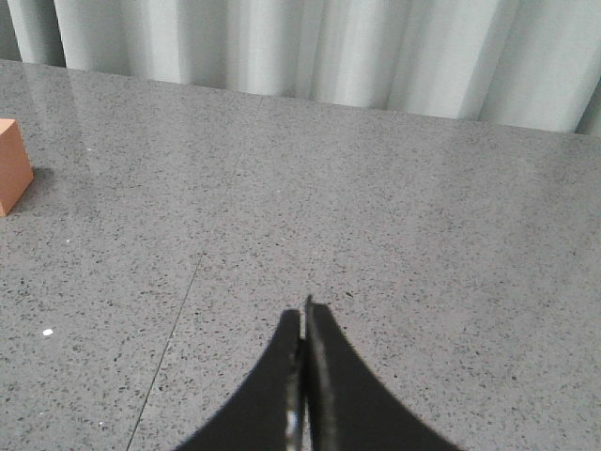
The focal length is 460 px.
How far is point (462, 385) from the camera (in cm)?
30.8
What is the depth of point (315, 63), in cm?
65.1
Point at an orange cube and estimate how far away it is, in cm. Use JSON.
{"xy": [15, 168], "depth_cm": 40.4}
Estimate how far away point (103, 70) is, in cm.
66.3
